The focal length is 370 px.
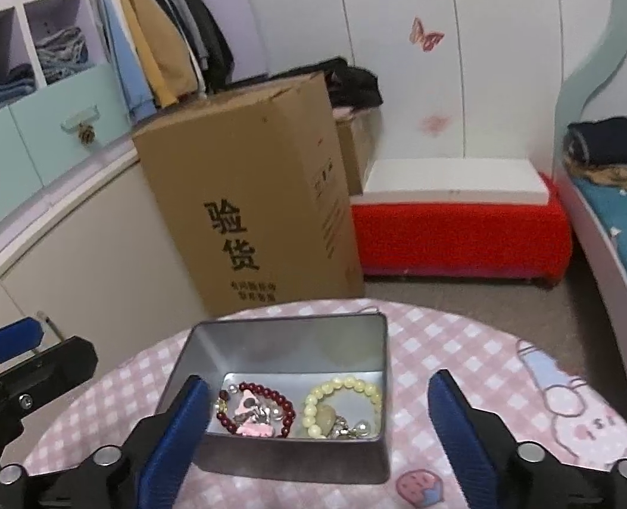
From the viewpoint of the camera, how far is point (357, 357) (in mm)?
268

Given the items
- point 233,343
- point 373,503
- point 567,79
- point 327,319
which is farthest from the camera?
point 567,79

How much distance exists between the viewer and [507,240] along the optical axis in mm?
1127

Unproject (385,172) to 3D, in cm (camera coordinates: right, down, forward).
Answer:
(27.1, -31.2, 135.9)

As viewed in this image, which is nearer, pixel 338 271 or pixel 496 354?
pixel 496 354

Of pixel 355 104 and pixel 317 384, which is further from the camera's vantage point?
pixel 355 104

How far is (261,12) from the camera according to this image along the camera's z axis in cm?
121.8

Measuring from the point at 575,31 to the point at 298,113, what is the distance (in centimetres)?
110.9

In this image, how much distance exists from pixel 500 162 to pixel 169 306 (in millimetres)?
1297

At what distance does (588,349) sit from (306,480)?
1172 mm

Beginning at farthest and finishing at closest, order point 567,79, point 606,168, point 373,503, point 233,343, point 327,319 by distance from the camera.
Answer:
point 567,79, point 606,168, point 233,343, point 327,319, point 373,503

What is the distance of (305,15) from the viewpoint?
1195 millimetres

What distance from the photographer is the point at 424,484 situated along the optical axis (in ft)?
0.638

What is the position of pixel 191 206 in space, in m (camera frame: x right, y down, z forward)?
(-0.325, -0.131, 0.945)

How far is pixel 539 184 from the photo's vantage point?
1082 mm

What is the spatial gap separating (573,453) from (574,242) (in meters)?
1.367

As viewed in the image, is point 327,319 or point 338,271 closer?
point 327,319

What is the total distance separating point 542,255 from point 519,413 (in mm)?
1117

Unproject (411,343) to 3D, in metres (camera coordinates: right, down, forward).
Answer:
(0.082, 0.073, 0.294)

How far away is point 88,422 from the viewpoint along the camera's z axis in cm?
28.4

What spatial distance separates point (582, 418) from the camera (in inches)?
7.62

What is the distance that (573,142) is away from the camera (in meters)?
1.010

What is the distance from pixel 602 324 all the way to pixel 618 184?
490mm
